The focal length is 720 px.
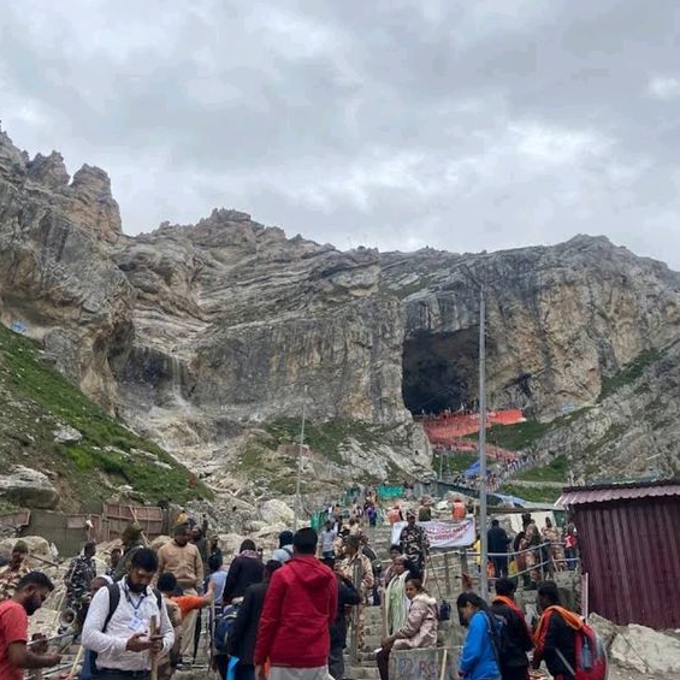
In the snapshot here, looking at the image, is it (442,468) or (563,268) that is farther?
(563,268)

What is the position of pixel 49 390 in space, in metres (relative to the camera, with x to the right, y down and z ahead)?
(-15.12, 2.64, 37.64)

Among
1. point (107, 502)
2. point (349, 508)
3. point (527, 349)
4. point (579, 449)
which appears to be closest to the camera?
point (107, 502)

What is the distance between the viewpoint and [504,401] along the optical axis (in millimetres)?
76963

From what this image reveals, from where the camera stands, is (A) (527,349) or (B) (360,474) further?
(A) (527,349)

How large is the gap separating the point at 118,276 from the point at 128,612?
5226 centimetres

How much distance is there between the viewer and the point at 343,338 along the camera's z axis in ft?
221

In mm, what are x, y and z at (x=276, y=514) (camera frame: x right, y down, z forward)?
(-2939, 8061, 33247)

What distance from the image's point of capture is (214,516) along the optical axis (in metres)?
29.7

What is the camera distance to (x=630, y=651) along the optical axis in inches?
451

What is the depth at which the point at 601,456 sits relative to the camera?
204ft

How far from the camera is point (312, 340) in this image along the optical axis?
67.7 metres

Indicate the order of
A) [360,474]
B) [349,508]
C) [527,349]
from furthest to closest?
[527,349] > [360,474] > [349,508]

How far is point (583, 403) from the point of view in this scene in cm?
7303

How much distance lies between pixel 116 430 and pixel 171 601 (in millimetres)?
32866

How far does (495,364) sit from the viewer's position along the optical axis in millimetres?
77602

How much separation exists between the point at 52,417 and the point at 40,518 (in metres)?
12.1

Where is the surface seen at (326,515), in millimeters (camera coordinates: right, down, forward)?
(-539, 7242, 29632)

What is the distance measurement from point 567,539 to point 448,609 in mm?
6611

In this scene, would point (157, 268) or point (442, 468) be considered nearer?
point (442, 468)

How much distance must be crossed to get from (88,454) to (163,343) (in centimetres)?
3618

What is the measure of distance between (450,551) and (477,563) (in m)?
0.76

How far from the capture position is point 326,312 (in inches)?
2783
